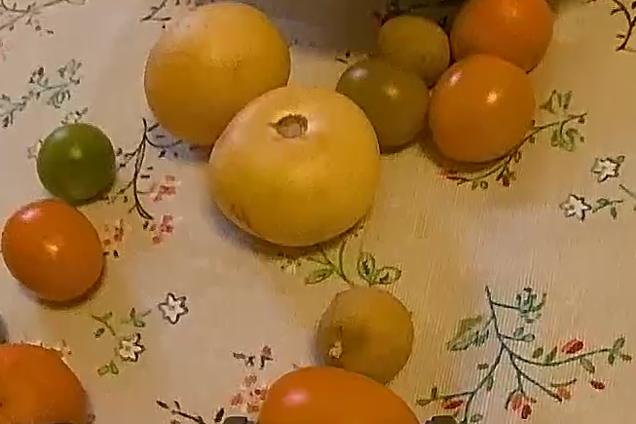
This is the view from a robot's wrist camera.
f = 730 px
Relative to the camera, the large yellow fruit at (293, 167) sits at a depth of 20.2 centimetres.
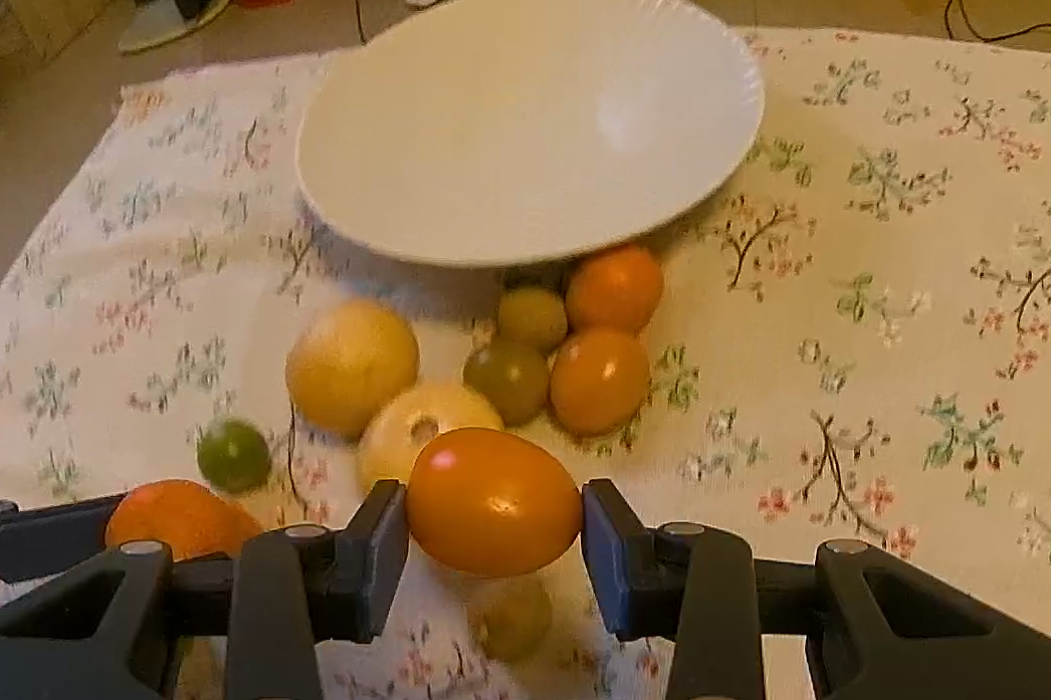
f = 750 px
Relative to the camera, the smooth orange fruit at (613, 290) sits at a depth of 26.2 centimetres.
